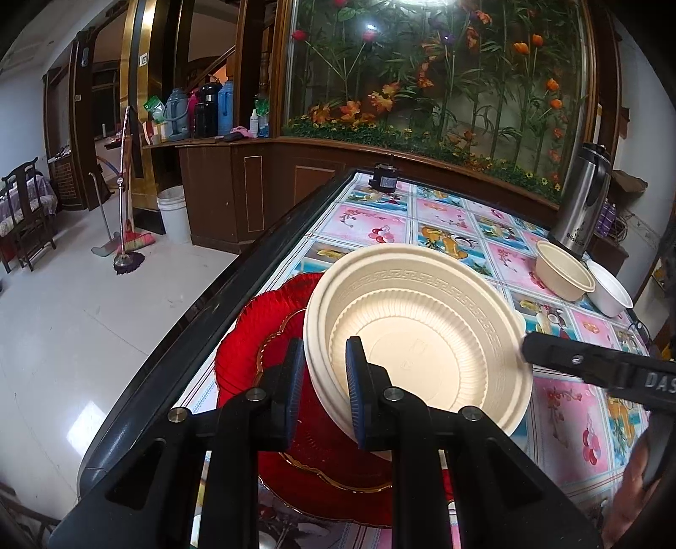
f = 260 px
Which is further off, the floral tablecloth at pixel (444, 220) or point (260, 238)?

The floral tablecloth at pixel (444, 220)

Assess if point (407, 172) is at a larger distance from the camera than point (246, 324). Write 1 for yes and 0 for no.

1

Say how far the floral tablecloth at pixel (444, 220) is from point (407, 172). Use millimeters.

861 millimeters

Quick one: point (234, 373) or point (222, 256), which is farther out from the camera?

Point (222, 256)

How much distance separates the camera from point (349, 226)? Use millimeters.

411 millimeters

